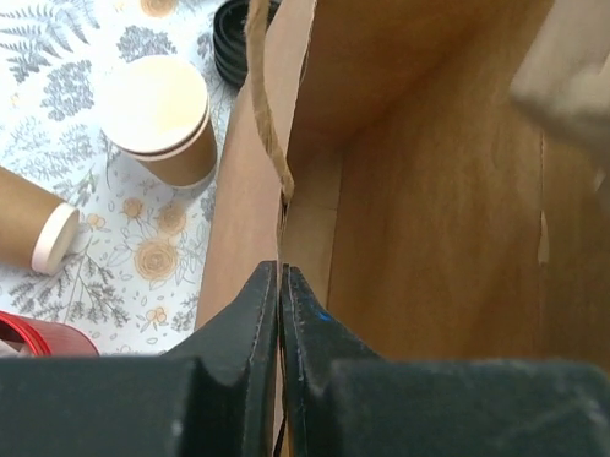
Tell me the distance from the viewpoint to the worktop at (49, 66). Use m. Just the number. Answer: 0.477
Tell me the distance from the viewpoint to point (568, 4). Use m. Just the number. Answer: 0.116
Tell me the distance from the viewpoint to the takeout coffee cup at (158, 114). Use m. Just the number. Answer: 0.374
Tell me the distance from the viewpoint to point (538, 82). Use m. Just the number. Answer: 0.119
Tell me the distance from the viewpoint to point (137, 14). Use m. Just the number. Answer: 0.510
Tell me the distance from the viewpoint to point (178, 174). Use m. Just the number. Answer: 0.419
